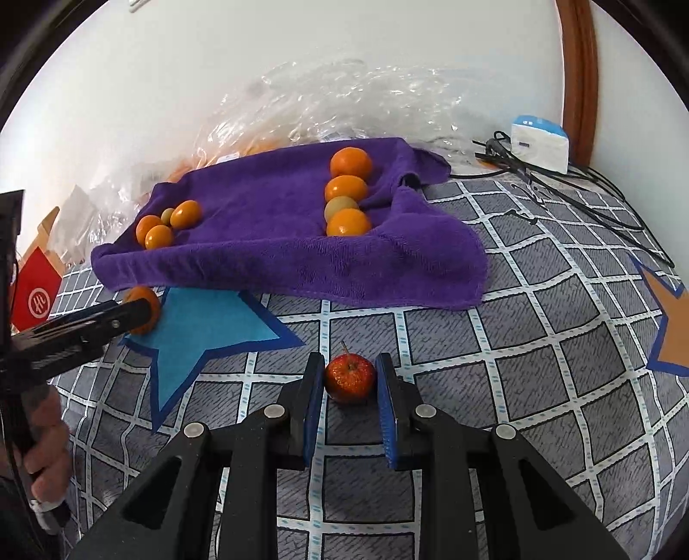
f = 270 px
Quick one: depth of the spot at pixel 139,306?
Around 14.9 cm
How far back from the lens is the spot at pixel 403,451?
Around 6.5 cm
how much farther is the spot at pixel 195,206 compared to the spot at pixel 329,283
Around 9.6 cm
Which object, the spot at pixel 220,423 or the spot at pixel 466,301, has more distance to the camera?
The spot at pixel 466,301
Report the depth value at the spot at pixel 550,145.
Around 23.5 cm
